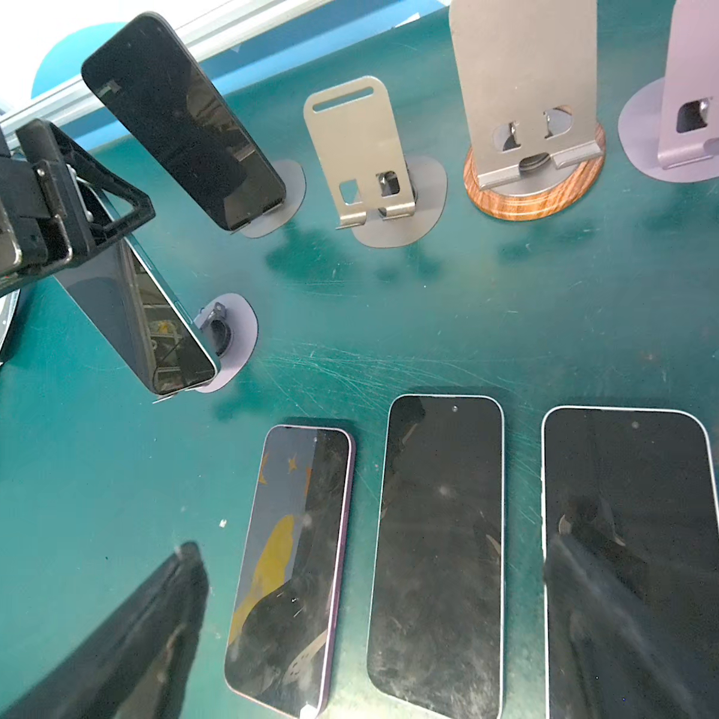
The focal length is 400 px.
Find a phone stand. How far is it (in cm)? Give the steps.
Position in the image: (389, 190)
Edges: (354, 79), (406, 244)
Size in the image = √((406 − 354)² + (244 − 79)²) = 173 px
True size ≈ 11.4 cm
Depth = focal length × true size ÷ size in the image = 400 × 11.4 ÷ 173 = 26.4 cm
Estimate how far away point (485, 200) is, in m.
0.286
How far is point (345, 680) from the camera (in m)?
0.222
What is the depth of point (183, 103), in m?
0.287
